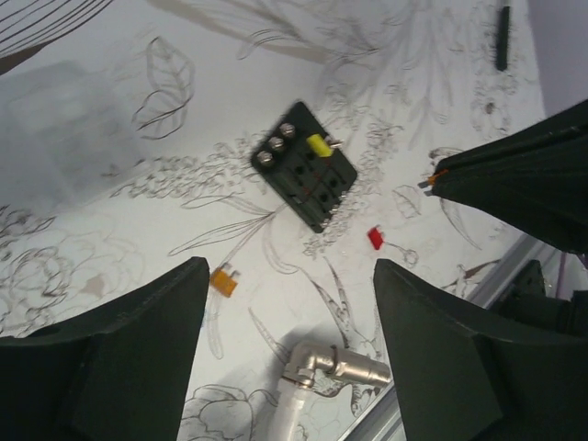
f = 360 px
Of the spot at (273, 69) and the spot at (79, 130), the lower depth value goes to the spot at (79, 130).
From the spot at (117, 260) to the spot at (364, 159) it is 22.3 cm.
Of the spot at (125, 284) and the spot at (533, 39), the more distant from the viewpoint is the spot at (533, 39).
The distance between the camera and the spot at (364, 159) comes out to 33.2 cm.
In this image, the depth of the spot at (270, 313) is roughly 27.6 cm.
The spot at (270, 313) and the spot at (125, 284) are 10.8 cm apart.
